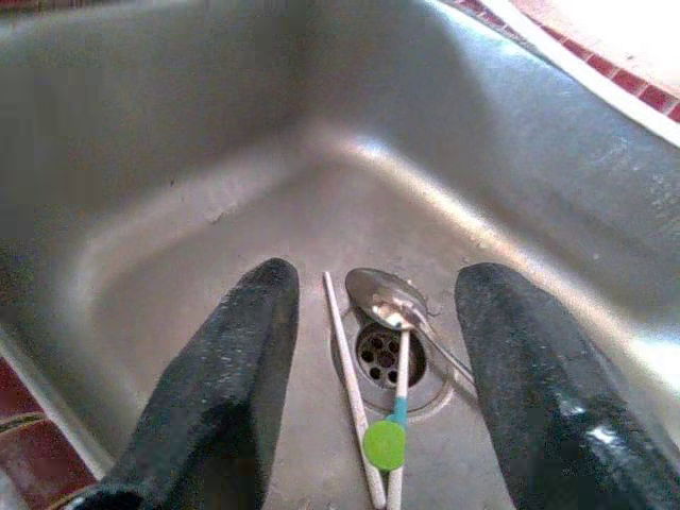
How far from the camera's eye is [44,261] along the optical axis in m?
0.251

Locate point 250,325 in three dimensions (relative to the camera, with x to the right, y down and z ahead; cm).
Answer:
(-1.5, 1.2, 6.9)

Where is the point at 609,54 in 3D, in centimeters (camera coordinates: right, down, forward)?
(19.0, -13.7, 29.9)

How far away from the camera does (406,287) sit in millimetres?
315

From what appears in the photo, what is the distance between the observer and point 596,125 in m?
0.258

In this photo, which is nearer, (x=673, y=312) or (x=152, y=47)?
(x=152, y=47)

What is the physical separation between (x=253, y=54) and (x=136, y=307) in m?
0.181

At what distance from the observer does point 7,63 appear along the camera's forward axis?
7.01 inches

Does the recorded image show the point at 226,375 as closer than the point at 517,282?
Yes

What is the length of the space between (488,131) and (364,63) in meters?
0.105

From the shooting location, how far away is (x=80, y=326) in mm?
254

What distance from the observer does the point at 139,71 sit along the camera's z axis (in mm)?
227

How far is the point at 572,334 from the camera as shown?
6.8cm

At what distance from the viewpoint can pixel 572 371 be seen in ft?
0.199

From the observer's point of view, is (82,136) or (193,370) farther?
(82,136)

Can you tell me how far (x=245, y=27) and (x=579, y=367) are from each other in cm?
27.1

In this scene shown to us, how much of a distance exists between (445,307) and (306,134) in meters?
0.179

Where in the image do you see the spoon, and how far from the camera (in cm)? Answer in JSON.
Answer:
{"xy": [385, 301], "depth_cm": 30.2}
